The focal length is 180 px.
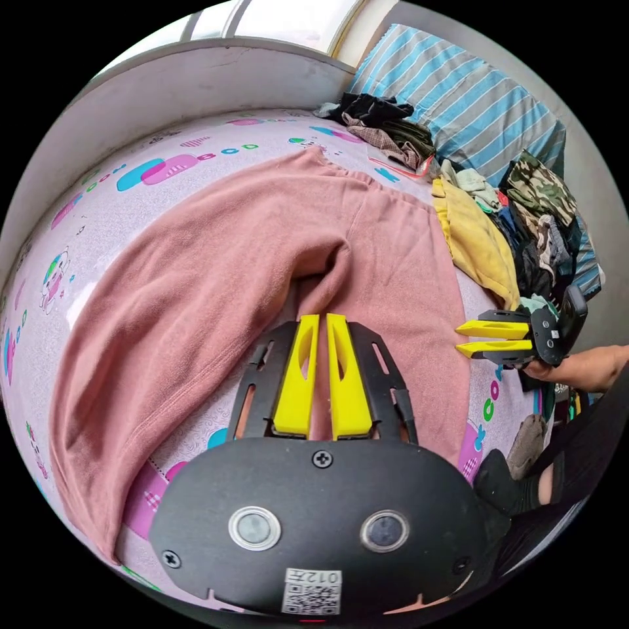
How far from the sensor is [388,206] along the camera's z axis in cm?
31.9

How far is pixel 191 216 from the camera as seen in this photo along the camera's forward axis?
18.8 centimetres

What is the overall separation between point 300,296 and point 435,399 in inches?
8.60

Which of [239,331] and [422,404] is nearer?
[239,331]

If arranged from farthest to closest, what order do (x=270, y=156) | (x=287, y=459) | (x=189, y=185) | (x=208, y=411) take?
(x=270, y=156)
(x=189, y=185)
(x=208, y=411)
(x=287, y=459)

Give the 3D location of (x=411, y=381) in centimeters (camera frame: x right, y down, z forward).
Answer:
(11.5, 7.4, 19.8)

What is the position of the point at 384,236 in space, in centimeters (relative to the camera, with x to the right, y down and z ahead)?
(11.4, -13.6, 27.4)

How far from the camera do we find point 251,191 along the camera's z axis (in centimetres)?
22.5

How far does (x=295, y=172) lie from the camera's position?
0.963 feet

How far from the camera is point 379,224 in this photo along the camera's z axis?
0.28 meters

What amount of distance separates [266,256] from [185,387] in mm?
150

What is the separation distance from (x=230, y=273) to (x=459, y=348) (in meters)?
0.33

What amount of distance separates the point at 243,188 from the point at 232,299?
189mm

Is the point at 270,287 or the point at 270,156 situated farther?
the point at 270,156

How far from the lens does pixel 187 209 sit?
0.19 m

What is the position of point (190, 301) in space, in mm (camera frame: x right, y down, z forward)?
(-131, -19, 165)

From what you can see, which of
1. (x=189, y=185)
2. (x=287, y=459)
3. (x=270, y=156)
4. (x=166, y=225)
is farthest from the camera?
(x=270, y=156)

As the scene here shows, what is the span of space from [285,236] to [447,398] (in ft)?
0.99

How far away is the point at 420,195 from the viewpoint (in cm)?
46.8

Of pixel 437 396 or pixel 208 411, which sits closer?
pixel 208 411

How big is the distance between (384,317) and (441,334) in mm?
108

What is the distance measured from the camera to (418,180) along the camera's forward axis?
1.769ft

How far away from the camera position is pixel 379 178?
0.42m
